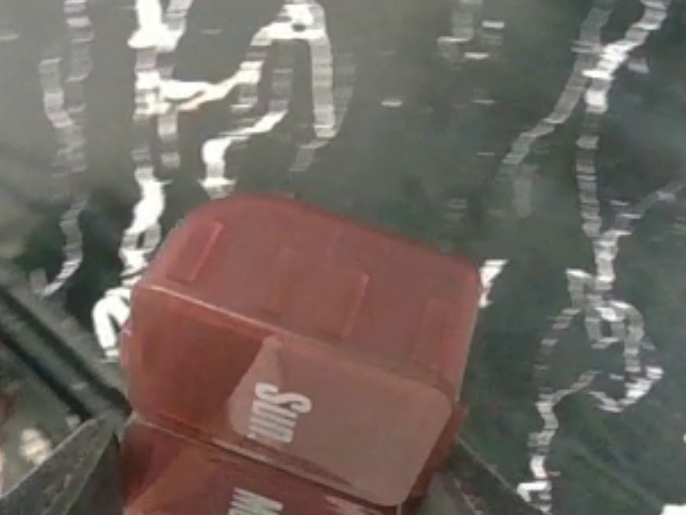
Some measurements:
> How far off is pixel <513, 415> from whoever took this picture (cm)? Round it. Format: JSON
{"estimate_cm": 28}
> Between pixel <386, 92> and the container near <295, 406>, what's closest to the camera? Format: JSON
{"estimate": "container near <295, 406>"}
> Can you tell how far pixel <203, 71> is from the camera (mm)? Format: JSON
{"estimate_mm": 314}
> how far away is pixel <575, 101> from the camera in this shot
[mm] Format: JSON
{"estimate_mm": 240}
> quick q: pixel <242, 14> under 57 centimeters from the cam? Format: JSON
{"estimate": true}
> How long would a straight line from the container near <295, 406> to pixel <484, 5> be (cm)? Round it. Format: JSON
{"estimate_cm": 16}
